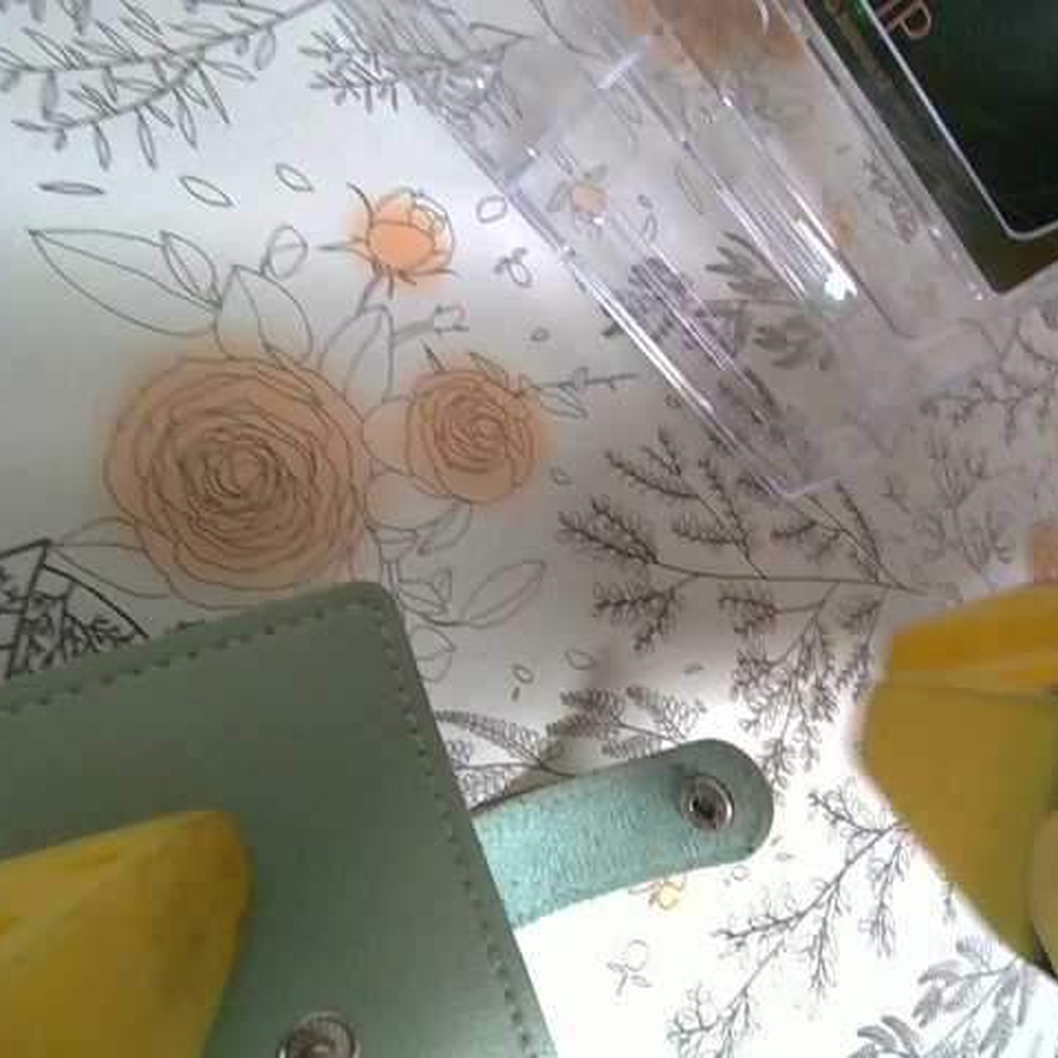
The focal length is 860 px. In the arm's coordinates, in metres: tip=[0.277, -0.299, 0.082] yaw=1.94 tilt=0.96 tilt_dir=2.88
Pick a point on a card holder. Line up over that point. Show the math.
Card holder: pixel (181, 750)
Spot straight below the gripper: (414, 821)
Error right in the picture ~ -0.042 m
Error up in the picture ~ 0.011 m
Picture right, in the arm's axes = (cos(yaw), sin(yaw)) = (cos(1.94), sin(1.94)) = (-0.361, 0.933)
Picture up, in the arm's axes = (-sin(yaw), cos(yaw)) = (-0.933, -0.361)
Move = error right * picture right + error up * picture up = -0.042 * (-0.361, 0.933) + 0.011 * (-0.933, -0.361) = (0.005, -0.043) m
New position = tip + move = (0.277, -0.299) + (0.005, -0.043) = (0.282, -0.342) m
Length of the move = sqrt(0.005**2 + (-0.043)**2) = 0.043 m
Already lined up (within 0.02 m)? 0.043 >= 0.02, so no
